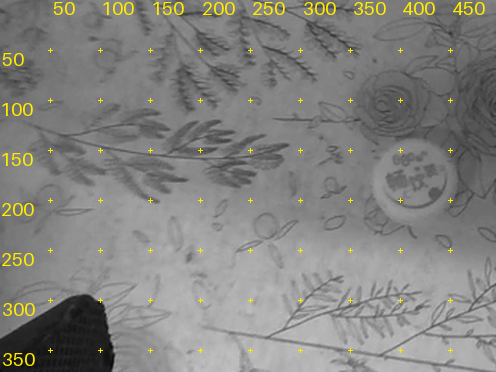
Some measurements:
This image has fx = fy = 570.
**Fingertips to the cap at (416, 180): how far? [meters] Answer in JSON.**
{"answer_m": 0.103}

